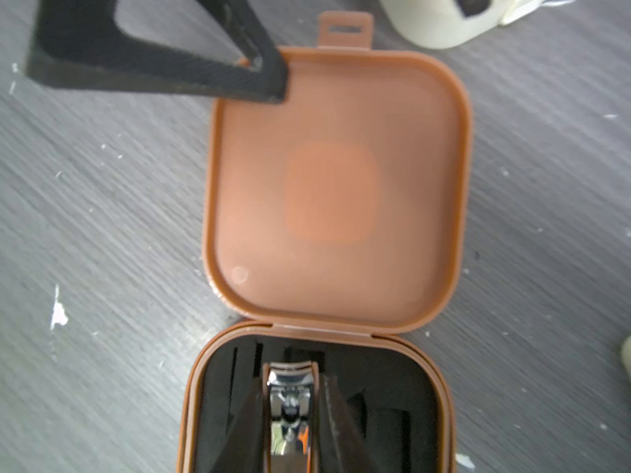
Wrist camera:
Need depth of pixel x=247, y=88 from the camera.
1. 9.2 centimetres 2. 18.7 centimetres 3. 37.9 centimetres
1. 9.2 centimetres

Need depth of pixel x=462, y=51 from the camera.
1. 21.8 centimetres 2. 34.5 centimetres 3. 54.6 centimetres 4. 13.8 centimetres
4. 13.8 centimetres

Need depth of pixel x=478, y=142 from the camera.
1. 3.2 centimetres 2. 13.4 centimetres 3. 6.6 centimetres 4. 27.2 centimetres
2. 13.4 centimetres

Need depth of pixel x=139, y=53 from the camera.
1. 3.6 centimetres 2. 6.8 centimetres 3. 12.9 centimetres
2. 6.8 centimetres

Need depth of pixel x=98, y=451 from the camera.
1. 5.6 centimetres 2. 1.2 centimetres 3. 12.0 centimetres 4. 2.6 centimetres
3. 12.0 centimetres

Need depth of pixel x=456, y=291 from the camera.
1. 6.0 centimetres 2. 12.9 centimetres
2. 12.9 centimetres

